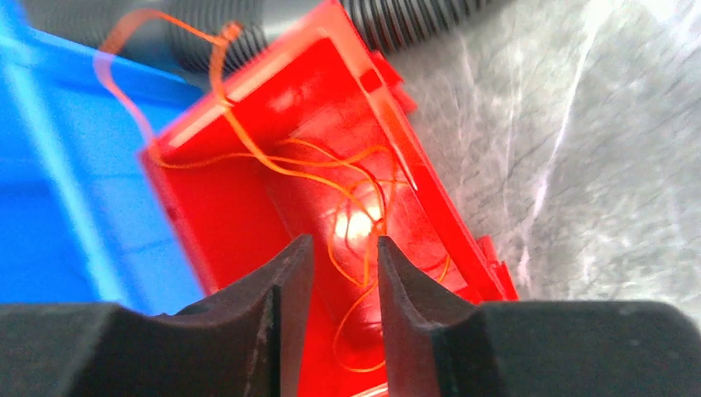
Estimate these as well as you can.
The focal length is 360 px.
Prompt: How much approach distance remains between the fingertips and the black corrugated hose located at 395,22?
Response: about 8.9 centimeters

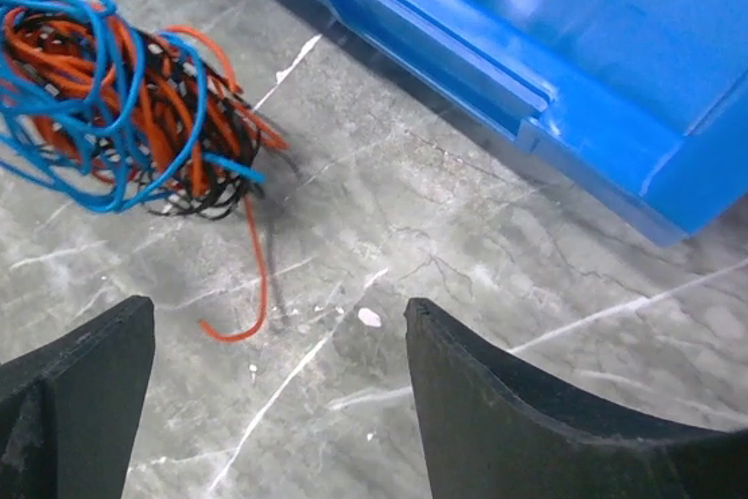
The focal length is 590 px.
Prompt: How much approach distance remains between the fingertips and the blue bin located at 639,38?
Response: about 7.2 centimeters

